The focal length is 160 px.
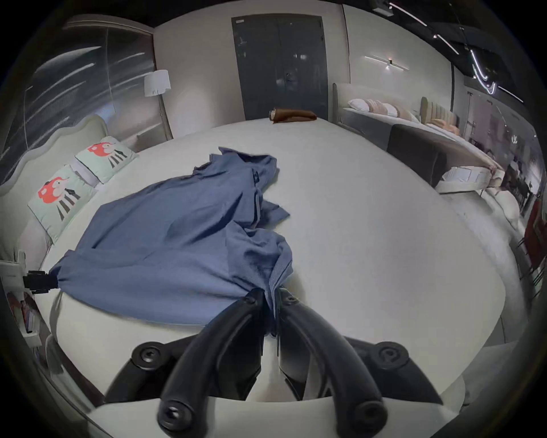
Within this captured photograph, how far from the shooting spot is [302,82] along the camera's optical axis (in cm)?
202.7

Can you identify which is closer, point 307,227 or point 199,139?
point 307,227

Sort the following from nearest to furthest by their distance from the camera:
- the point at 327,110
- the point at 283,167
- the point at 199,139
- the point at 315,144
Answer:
the point at 283,167, the point at 315,144, the point at 199,139, the point at 327,110

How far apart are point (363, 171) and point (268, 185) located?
0.232 m

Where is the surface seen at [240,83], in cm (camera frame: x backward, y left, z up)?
(-196.0, 52.8, 217.5)

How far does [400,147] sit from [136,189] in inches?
74.73

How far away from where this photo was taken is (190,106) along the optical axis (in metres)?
2.044

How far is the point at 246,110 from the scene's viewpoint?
2.290 metres

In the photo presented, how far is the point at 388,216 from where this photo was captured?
8.95 inches

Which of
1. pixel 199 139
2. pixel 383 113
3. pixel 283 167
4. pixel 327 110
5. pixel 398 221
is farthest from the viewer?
pixel 327 110

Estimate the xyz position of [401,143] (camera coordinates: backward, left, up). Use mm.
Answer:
(-1101, -1201, 720)

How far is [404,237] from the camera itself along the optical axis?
0.632 feet

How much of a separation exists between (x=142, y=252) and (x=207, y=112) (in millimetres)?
2861

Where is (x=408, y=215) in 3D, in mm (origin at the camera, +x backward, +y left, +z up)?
(-224, -240, 8)

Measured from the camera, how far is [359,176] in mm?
325

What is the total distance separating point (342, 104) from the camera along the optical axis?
207.9cm

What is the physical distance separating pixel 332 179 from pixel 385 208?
124 millimetres

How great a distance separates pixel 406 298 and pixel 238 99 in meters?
2.959

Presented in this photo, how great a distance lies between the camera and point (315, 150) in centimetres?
44.8

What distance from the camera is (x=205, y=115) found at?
7.231 ft

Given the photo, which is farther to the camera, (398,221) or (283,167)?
(283,167)

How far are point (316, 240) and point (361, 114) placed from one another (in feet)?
7.585

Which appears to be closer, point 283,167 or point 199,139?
point 283,167
